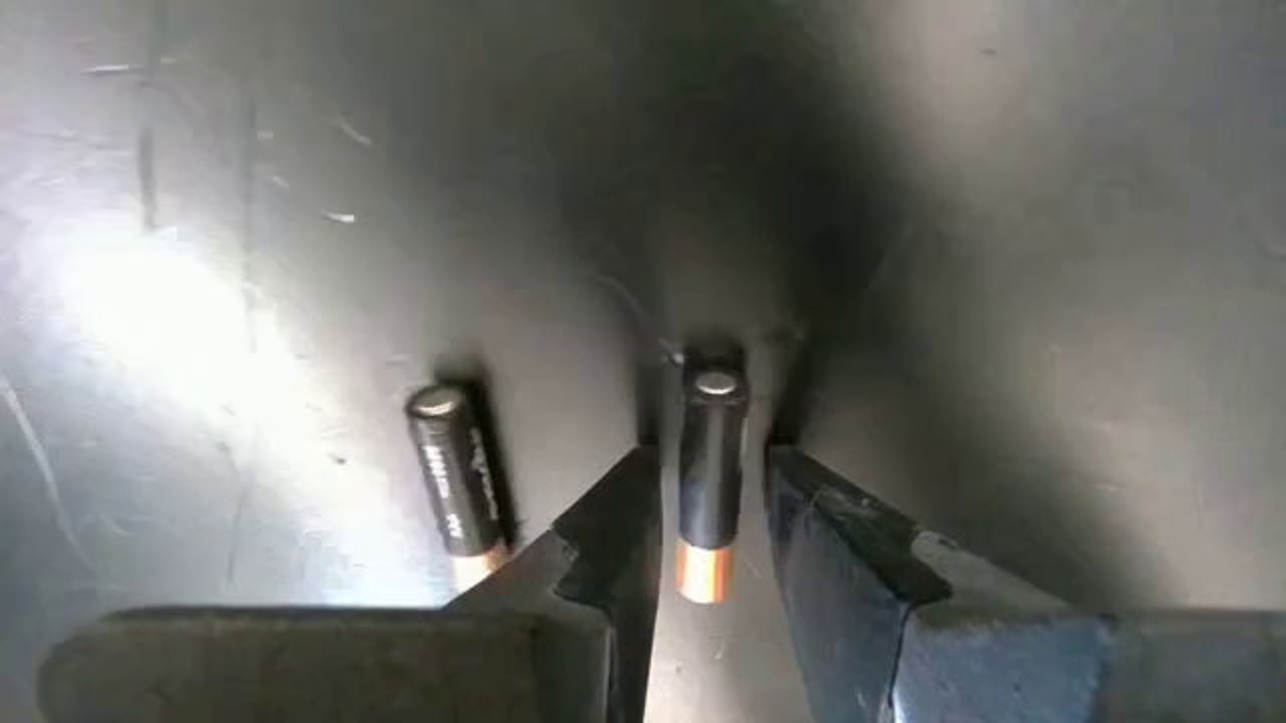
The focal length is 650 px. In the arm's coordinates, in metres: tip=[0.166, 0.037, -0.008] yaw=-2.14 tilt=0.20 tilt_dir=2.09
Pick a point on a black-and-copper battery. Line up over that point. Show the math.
Black-and-copper battery: pixel (445, 422)
Where the gripper would land: (710, 480)
Gap right in the image ≈ -0.040 m
Gap up in the image ≈ 0.016 m
Image right, in the arm's axes = (cos(yaw), sin(yaw)) = (cos(-2.14), sin(-2.14)) = (-0.539, -0.842)
Image up, in the arm's axes = (-sin(yaw), cos(yaw)) = (0.842, -0.539)
Move = gap right × image right + gap up × image up = -0.040 × (-0.539, -0.842) + 0.016 × (0.842, -0.539) = (0.035, 0.025) m
Target = tip + move = (0.166, 0.037) + (0.035, 0.025) = (0.201, 0.062) m
Length of the move = √(0.035² + 0.025²) = 0.043 m
Lined up before moving (within 0.02 m)? 0.043 ≥ 0.02, so no
